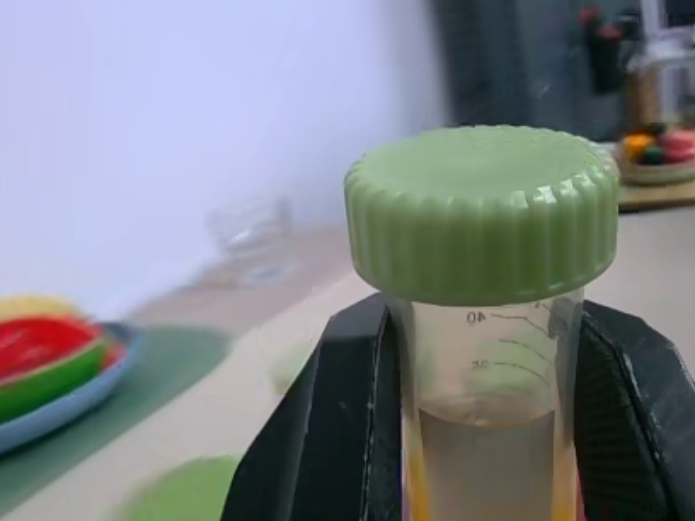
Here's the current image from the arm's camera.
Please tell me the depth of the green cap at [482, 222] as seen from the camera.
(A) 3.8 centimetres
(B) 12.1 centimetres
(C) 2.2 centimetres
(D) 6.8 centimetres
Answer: (D) 6.8 centimetres
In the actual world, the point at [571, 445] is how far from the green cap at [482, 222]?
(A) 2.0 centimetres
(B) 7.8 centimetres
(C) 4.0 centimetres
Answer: (C) 4.0 centimetres
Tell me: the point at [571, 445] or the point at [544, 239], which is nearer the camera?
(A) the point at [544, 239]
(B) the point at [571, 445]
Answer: (A) the point at [544, 239]
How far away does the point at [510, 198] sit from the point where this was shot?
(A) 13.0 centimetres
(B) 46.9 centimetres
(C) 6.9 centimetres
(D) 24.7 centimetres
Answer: (C) 6.9 centimetres
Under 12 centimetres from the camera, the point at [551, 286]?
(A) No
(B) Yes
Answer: (B) Yes
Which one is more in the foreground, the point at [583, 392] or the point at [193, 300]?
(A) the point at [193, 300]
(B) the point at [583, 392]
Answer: (B) the point at [583, 392]
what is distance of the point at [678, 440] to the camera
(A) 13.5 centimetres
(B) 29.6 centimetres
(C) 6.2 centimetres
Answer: (C) 6.2 centimetres
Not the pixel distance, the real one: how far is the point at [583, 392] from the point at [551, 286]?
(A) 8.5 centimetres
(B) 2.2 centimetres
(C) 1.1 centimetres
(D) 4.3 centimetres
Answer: (B) 2.2 centimetres
